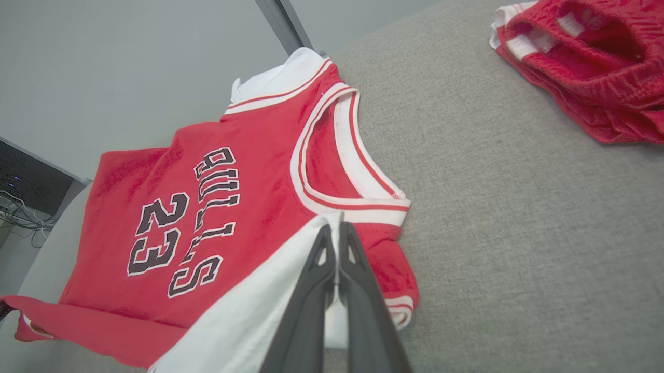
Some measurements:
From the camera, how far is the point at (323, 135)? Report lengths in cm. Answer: ~23.5 centimetres
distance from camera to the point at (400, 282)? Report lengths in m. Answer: ~0.144 metres
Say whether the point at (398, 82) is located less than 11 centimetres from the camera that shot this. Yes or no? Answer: no
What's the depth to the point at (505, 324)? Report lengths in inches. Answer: ~4.9 inches
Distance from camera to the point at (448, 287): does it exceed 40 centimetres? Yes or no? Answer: no
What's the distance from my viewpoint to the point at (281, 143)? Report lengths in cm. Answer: ~25.4 centimetres
